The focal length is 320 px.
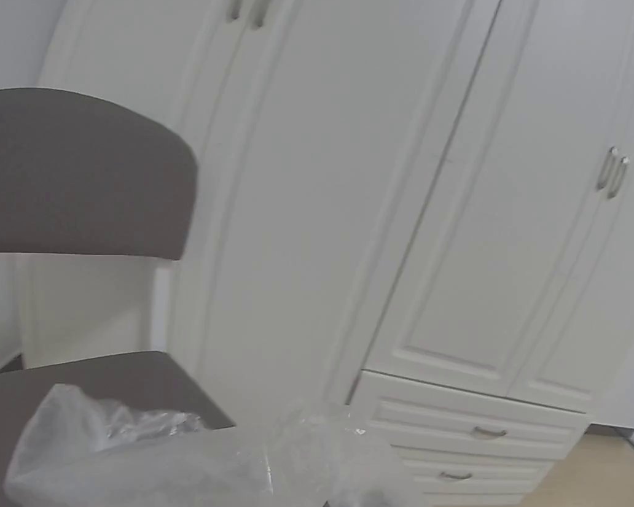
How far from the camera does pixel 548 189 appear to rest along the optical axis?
562 millimetres

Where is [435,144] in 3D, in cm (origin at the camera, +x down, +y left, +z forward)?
(-20.2, -20.5, 54.8)

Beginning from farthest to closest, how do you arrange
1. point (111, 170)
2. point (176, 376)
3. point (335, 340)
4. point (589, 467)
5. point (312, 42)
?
point (589, 467)
point (335, 340)
point (312, 42)
point (176, 376)
point (111, 170)

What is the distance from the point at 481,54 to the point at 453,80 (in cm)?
8.4

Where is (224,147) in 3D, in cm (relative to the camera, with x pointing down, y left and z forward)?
(-18.4, 15.7, 54.5)

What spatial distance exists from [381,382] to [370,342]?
9.7cm

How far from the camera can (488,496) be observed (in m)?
0.736

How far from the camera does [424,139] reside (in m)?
0.547

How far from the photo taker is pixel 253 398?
2.090 ft

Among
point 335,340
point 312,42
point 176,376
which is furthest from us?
point 335,340

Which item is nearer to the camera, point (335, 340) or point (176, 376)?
point (176, 376)

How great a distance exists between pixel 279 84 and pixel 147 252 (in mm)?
341

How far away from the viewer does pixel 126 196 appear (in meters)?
0.431

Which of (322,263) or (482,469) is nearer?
(322,263)

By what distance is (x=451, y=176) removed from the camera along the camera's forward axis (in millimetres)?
559

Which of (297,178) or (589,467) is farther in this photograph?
(589,467)

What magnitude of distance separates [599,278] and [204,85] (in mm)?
935

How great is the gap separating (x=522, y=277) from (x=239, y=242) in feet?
1.888

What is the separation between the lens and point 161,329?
52.6 cm

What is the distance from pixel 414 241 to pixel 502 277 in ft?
0.707

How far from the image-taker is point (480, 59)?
20.33 inches

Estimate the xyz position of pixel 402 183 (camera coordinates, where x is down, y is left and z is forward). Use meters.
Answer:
(-0.128, -0.147, 0.561)

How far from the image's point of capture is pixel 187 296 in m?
0.592
